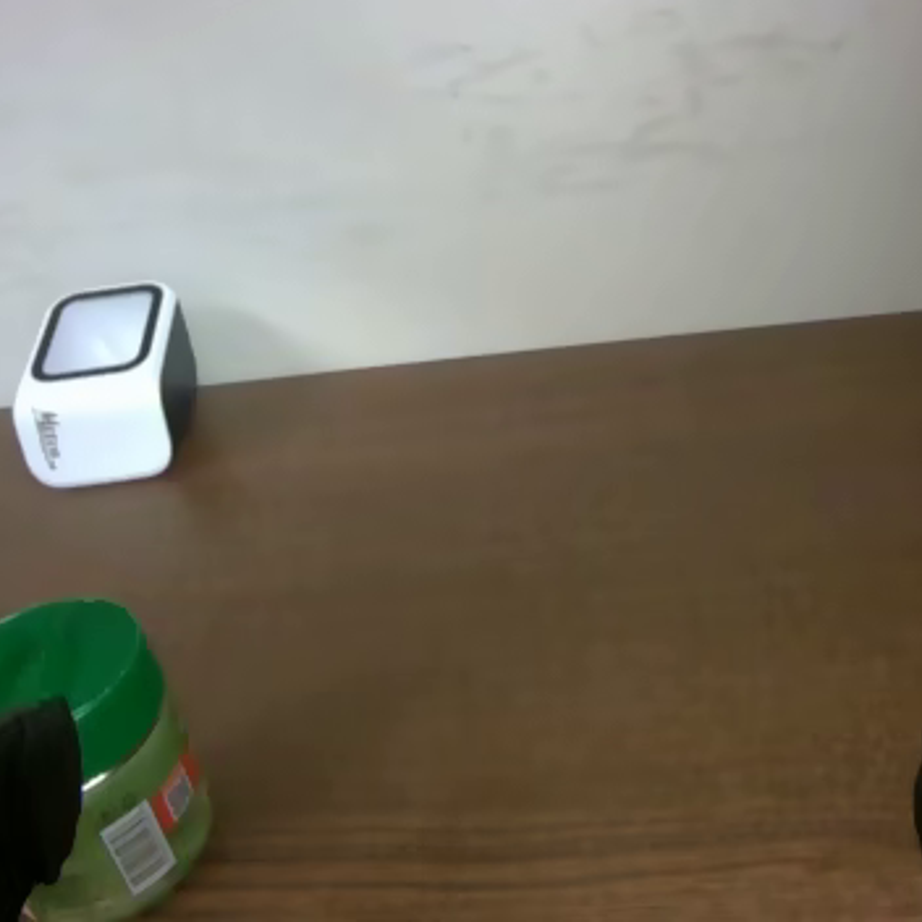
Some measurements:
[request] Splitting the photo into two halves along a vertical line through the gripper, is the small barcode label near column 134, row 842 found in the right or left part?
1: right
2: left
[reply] 2
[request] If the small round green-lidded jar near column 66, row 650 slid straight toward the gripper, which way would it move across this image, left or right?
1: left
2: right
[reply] 2
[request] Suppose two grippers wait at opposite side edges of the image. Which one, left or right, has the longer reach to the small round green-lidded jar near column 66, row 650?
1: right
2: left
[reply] 1
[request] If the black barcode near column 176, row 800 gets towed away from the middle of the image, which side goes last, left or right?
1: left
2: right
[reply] 2
